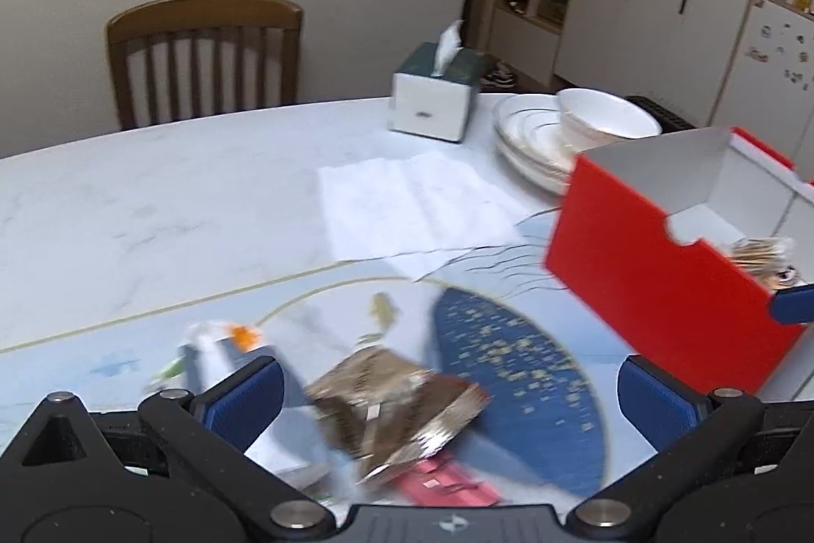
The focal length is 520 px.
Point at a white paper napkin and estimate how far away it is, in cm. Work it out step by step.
Pixel: (409, 204)
Edge pixels: (324, 223), (525, 206)
Size in pixels = √((525 − 324)² + (223 − 206)²) = 202 px
True size ≈ 19.4 cm
Distance from the camera = focal length × true size / size in pixels = 520 × 19.4 / 202 = 49.9 cm
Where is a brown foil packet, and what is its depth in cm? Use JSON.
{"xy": [388, 409], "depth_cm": 24.8}
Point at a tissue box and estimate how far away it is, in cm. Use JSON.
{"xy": [437, 100], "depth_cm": 57.0}
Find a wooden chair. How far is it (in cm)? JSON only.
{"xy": [208, 58], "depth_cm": 107.0}
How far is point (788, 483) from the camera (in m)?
0.057
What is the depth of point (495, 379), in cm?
33.5
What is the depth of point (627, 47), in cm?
228.6
